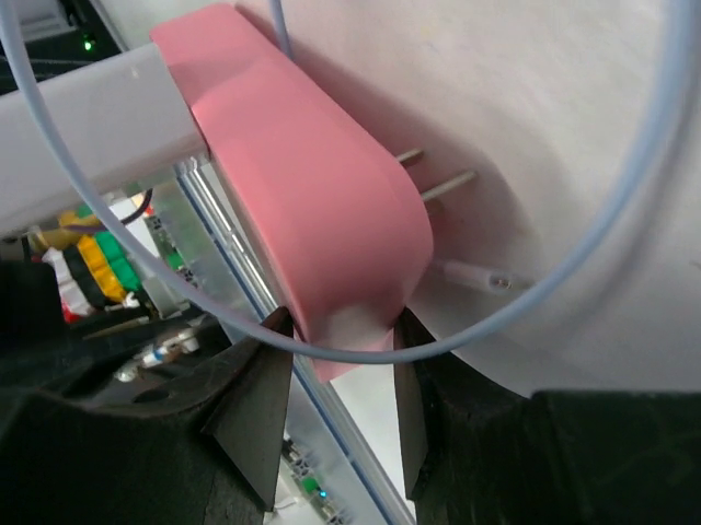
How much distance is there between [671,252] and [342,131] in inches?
2.57

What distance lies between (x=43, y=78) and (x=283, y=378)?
378 millimetres

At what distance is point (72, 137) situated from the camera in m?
0.10

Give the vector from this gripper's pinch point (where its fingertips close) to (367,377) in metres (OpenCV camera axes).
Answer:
(0.010, 0.047, 0.090)

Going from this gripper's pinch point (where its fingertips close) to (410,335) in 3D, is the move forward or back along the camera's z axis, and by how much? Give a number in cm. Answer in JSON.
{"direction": "back", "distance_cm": 3.7}

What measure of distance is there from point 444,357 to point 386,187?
4.0 centimetres

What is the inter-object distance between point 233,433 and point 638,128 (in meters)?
0.08

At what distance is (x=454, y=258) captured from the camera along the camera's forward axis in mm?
121

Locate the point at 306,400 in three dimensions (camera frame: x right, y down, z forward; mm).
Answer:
(-53, 140, 429)

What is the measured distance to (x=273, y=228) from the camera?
8.4 centimetres

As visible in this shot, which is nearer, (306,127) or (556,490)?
(556,490)

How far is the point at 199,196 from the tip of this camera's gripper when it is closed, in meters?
0.28

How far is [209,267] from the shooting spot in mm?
568

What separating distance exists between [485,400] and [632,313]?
3.6 centimetres

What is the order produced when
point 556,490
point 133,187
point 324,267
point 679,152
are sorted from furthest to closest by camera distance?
point 133,187 → point 324,267 → point 679,152 → point 556,490

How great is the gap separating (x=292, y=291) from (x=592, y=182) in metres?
0.06

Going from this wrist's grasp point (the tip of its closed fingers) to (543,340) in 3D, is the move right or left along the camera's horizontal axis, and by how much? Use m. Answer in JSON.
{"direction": "right", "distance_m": 0.051}

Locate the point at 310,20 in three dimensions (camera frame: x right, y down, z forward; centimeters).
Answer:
(-1.4, -6.8, 12.1)

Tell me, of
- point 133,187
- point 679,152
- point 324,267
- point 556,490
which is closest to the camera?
point 556,490

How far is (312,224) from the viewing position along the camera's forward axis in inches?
3.34

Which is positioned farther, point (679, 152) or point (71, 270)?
point (71, 270)

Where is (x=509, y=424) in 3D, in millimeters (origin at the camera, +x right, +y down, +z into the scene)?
(13, 15, 38)

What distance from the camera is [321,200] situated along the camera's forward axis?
8.6cm

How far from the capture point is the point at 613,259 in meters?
0.08

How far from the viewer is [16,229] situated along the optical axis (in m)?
0.10

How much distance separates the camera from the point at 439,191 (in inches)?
4.08

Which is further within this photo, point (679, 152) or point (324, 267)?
point (324, 267)
